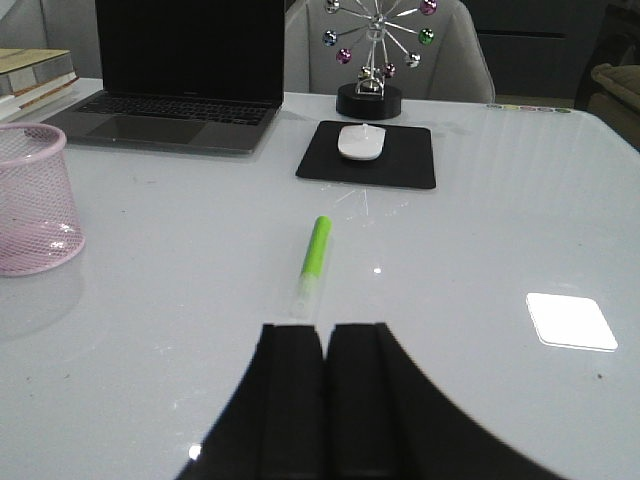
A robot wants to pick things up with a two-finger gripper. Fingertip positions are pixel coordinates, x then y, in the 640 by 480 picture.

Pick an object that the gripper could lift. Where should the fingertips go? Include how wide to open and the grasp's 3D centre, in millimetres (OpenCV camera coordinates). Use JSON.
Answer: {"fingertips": [[296, 251], [337, 255]], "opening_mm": 37, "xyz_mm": [0, 22, 435]}

